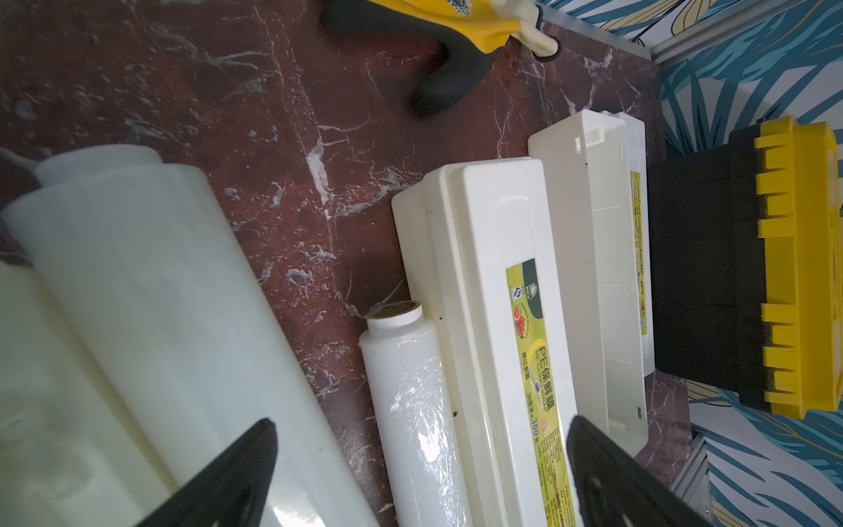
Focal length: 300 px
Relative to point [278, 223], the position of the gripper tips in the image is lower.
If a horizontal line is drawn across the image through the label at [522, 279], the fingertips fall below it.
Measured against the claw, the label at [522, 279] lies right.
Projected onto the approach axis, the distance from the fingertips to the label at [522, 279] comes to 4.0 in.
